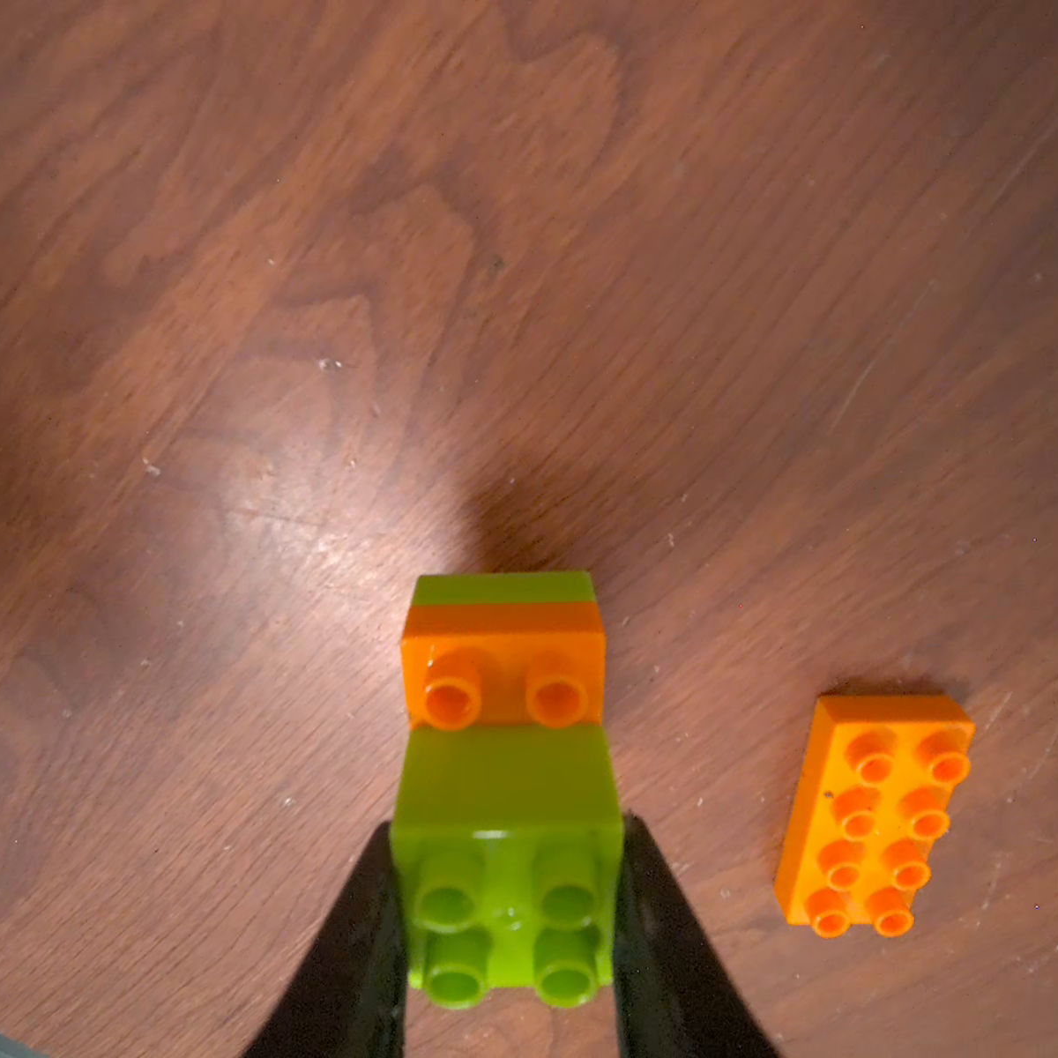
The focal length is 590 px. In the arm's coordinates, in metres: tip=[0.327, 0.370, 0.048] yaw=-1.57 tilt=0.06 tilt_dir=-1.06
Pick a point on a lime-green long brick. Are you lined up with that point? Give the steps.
Lime-green long brick: pixel (507, 821)
Going straight down, the gripper lands at: (522, 857)
Error right in the image ≈ -0.002 m
Error up in the image ≈ 0.017 m
Image right, in the arm's axes = (cos(yaw), sin(yaw)) = (cos(-1.57), sin(-1.57)) = (0.001, -1.000)
Image up, in the arm's axes = (-sin(yaw), cos(yaw)) = (1.000, 0.001)
Move = error right * image right + error up * image up = -0.002 * (0.001, -1.000) + 0.017 * (1.000, 0.001) = (0.017, 0.002) m
Goal = tip + move = (0.327, 0.370) + (0.017, 0.002) = (0.344, 0.372) m
Length of the move = sqrt(0.017^2 + 0.002^2) = 0.017 m
Lined up (within 0.02 m)? 0.017 < 0.02, so yes
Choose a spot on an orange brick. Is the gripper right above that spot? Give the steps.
Orange brick: pixel (890, 747)
Going straight down, the gripper lands at: (522, 857)
Error right in the image ≈ 0.083 m
Error up in the image ≈ -0.011 m, after correcting for the viewing angle (in raw pixels, the point is above the landing spot)
Image right, in the arm's axes = (cos(yaw), sin(yaw)) = (cos(-1.57), sin(-1.57)) = (0.001, -1.000)
Image up, in the arm's axes = (-sin(yaw), cos(yaw)) = (1.000, 0.001)
Move = error right * image right + error up * image up = 0.083 * (0.001, -1.000) + (-0.011) * (1.000, 0.001) = (-0.011, -0.083) m
Goal = tip + move = (0.327, 0.370) + (-0.011, -0.083) = (0.316, 0.287) m
Length of the move = sqrt((-0.011)^2 + (-0.083)^2) = 0.084 m
Lined up (within 0.02 m)? 0.084 >= 0.02, so no
